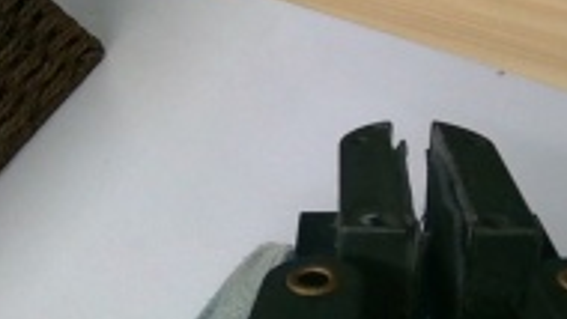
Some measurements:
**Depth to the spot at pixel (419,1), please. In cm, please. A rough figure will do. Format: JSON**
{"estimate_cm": 30}

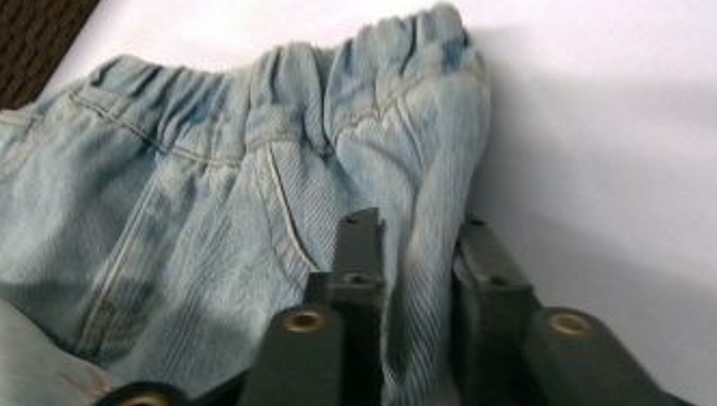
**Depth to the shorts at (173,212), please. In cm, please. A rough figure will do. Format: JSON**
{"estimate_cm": 20}

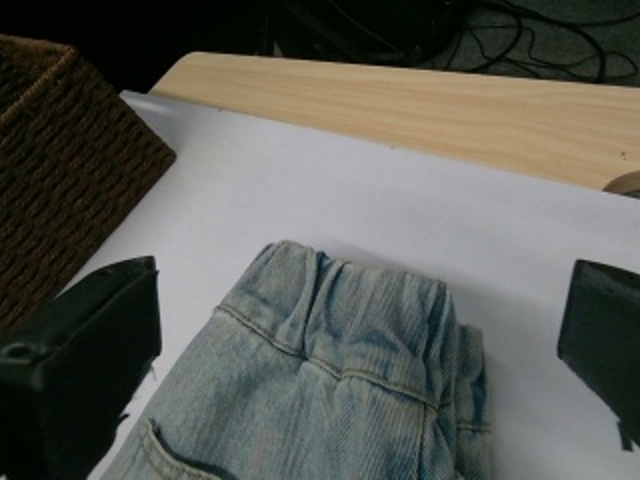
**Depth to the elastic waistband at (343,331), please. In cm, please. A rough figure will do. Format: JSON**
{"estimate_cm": 18}

